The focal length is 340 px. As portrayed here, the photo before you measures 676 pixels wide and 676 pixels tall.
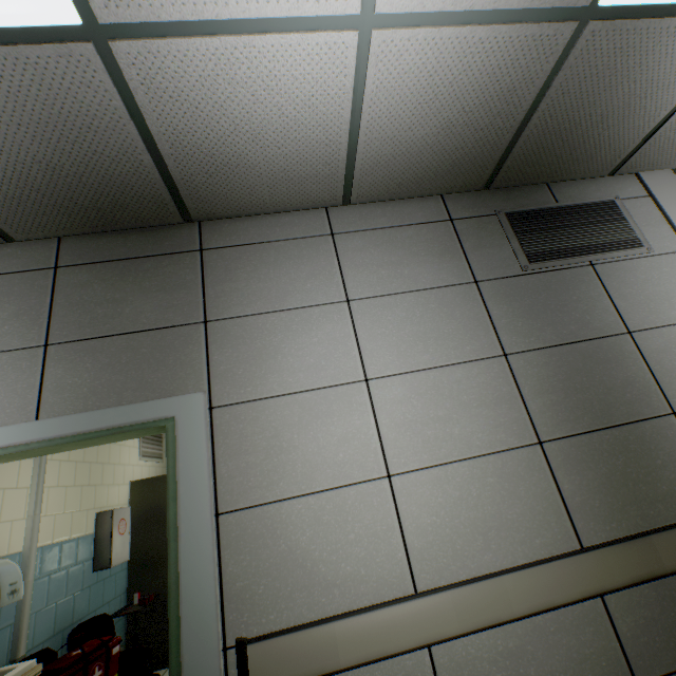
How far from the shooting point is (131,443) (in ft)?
16.0

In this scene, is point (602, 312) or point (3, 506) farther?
point (3, 506)

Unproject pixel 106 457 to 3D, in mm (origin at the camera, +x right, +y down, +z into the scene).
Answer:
(-2894, 1496, 4219)

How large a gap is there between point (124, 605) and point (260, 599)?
411cm

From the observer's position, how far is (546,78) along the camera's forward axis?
5.64ft

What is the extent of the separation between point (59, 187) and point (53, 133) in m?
0.32

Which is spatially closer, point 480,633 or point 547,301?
point 480,633

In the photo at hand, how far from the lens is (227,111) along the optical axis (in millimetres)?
1546

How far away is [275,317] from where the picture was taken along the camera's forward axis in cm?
192

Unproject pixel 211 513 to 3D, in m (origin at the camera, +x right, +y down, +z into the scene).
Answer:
(-0.56, 0.78, 1.51)

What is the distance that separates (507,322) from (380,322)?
76 cm

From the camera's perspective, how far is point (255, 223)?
2162mm

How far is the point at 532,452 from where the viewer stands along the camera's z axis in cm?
173

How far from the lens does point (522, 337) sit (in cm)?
197

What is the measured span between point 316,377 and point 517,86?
5.92ft

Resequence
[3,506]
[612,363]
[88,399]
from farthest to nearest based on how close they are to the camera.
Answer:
[3,506] > [612,363] > [88,399]

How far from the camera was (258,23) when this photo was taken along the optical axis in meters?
1.29

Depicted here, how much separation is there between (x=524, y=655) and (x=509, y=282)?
1.84m

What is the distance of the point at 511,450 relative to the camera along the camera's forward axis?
1.72 meters

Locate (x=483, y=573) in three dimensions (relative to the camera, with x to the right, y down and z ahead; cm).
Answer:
(65, 105, 151)

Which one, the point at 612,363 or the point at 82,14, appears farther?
the point at 612,363

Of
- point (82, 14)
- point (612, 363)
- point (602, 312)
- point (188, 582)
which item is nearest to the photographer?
point (82, 14)

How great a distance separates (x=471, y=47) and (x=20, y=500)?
14.8ft
